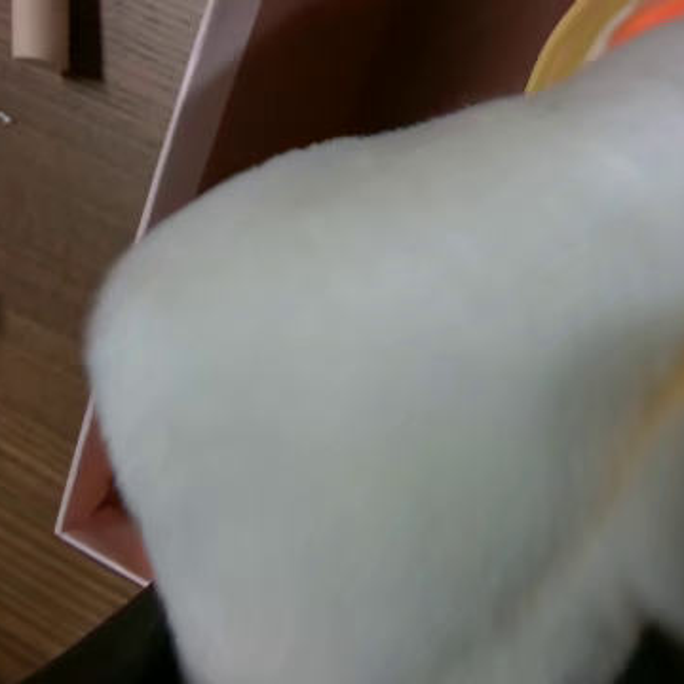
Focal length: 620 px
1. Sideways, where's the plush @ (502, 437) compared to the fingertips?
It's 0.011 m right.
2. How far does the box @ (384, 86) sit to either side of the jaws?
From here, 0.008 m left.
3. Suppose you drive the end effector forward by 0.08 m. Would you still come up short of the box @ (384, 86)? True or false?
True.
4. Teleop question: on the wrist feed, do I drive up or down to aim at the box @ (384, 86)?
Needs to go up.
